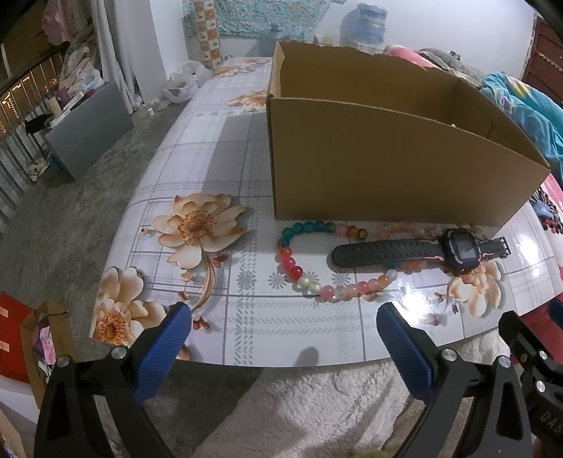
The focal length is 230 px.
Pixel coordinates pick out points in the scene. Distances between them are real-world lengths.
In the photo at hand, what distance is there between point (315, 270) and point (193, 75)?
72.69 inches

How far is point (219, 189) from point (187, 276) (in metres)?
0.096

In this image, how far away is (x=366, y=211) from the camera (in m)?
0.192

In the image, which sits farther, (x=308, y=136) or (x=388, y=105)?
(x=388, y=105)

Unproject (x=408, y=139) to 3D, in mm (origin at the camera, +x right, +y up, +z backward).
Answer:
(80, 58, -124)

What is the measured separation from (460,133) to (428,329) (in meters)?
0.150

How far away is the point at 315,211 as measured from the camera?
0.194 m

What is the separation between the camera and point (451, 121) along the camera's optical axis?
28.7 centimetres

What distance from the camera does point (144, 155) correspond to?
103.9cm

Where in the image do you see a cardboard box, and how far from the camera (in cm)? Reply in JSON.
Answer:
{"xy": [375, 170], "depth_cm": 15.1}

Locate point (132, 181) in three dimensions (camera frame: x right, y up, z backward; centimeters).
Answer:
(-71.2, 23.8, -92.9)

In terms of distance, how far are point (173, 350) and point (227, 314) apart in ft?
0.261

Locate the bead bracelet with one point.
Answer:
(296, 272)

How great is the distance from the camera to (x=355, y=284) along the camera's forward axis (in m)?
0.173

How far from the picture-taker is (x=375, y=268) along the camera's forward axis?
18.0 cm

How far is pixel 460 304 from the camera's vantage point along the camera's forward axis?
0.156 m

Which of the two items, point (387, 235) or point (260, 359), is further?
point (387, 235)

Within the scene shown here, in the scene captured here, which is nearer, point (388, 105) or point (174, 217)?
point (174, 217)

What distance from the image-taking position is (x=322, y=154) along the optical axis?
5.63 inches
